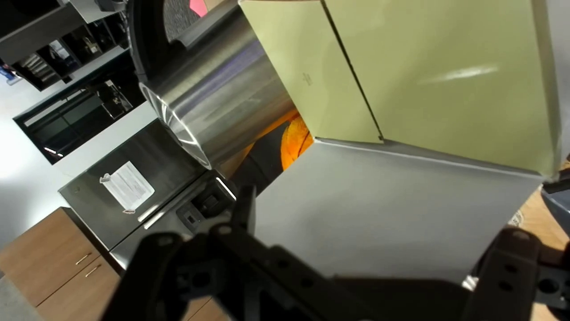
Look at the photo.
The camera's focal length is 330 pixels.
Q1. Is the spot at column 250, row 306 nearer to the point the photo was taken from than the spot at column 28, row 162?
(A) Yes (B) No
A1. A

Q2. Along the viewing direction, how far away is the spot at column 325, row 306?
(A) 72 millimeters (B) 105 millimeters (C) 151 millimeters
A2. A

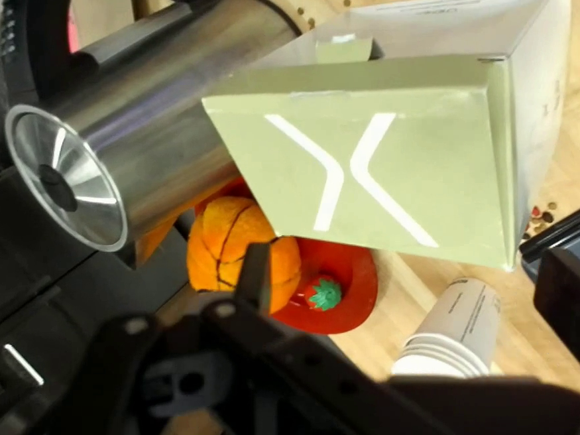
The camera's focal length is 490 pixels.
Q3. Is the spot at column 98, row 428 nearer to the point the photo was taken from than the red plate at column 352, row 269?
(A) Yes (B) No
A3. A

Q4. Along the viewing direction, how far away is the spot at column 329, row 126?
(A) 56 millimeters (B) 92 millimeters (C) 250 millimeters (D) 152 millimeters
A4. C

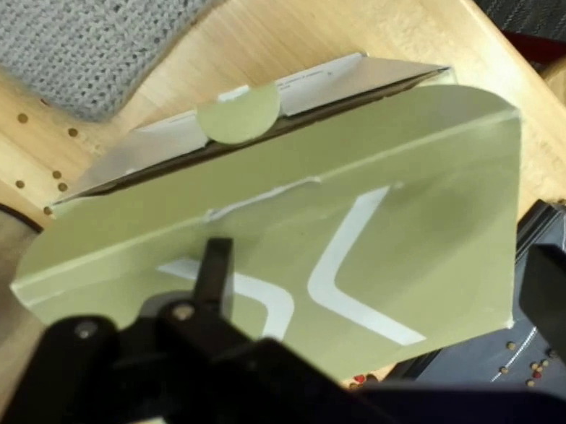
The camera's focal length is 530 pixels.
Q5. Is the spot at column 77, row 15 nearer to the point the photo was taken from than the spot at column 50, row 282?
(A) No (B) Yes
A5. A

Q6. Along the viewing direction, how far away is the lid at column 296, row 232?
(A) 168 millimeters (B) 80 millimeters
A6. A

